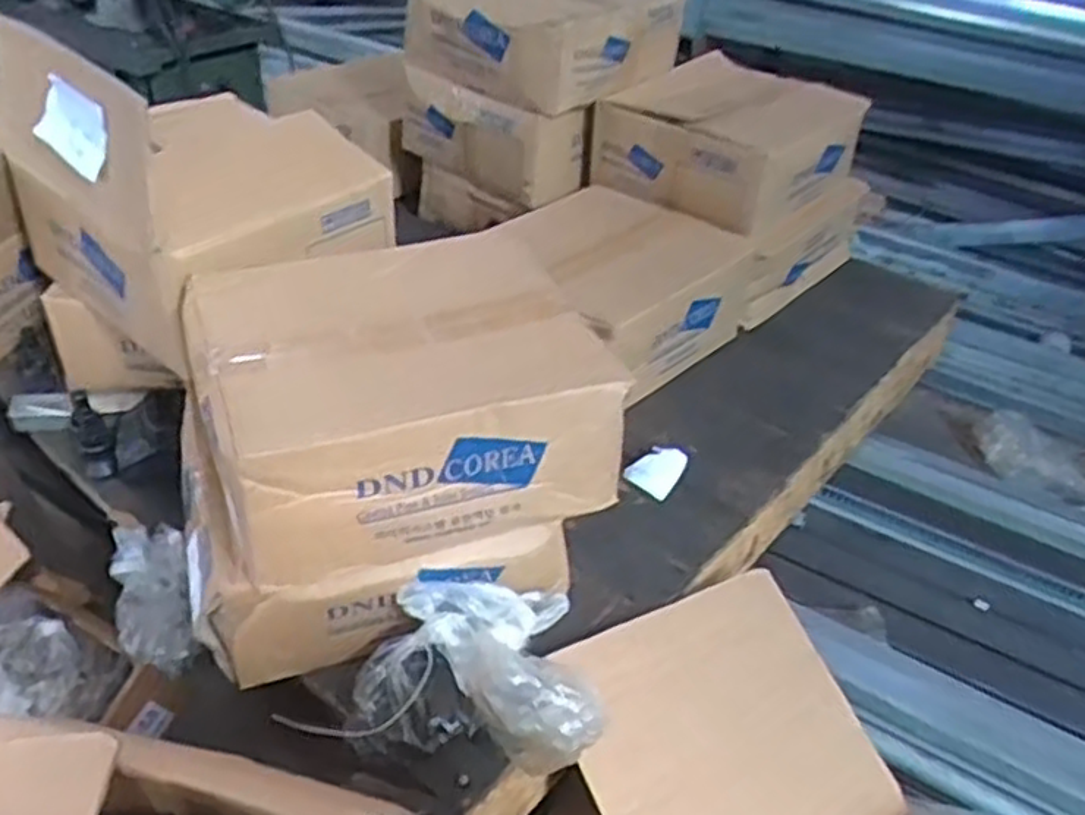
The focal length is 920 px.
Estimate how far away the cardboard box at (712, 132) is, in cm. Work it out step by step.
Opposite edges: (604, 99), (846, 175)
True size ≈ 38.0 cm
Apparent size = √((846 − 604)² + (175 − 99)²) = 254 px
Depth = focal length × true size / apparent size = 920 × 38.0 / 254 = 137.6 cm
